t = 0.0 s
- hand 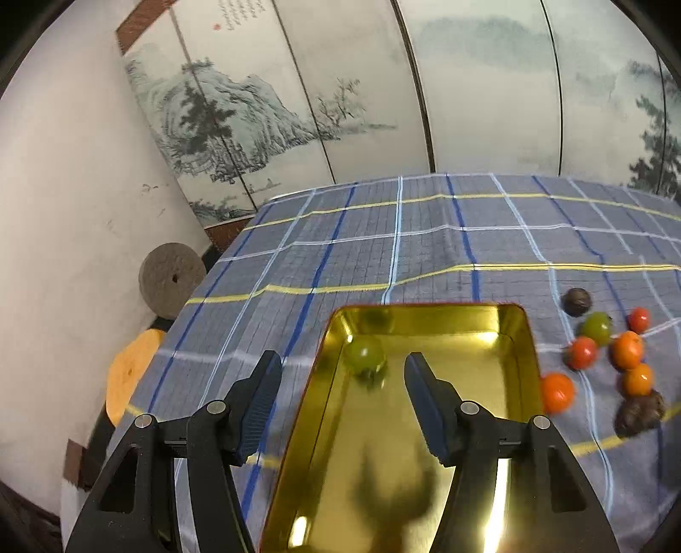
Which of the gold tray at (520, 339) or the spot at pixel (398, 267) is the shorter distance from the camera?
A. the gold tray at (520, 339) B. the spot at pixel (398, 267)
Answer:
A
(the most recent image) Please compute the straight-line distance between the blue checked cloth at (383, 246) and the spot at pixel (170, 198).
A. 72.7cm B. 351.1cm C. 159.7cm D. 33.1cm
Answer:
C
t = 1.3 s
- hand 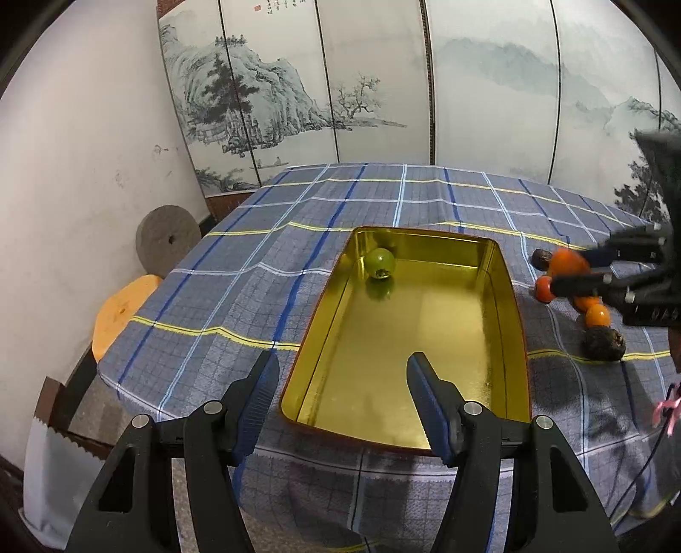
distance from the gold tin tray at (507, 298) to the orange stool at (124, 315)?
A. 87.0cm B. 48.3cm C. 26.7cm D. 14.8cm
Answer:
A
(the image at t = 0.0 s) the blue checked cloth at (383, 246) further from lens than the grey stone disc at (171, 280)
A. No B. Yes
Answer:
A
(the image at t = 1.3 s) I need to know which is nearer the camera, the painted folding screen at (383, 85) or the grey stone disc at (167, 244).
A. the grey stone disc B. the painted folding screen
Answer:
B
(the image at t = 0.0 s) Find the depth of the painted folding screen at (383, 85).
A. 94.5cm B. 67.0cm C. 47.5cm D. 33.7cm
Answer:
B
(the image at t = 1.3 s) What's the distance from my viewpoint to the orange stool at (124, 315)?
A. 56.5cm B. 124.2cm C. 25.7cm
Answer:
A
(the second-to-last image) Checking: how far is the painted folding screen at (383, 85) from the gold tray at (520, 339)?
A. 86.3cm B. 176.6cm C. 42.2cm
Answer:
A
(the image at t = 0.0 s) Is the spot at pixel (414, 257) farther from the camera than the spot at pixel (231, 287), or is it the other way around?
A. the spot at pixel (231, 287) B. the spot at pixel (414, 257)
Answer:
A
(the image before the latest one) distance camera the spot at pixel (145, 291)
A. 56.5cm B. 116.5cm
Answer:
B
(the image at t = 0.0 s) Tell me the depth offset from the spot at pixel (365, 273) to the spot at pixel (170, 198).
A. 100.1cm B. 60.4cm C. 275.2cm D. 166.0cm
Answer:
A
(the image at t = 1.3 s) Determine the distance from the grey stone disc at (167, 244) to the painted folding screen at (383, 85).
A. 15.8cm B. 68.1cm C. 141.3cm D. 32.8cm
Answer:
C
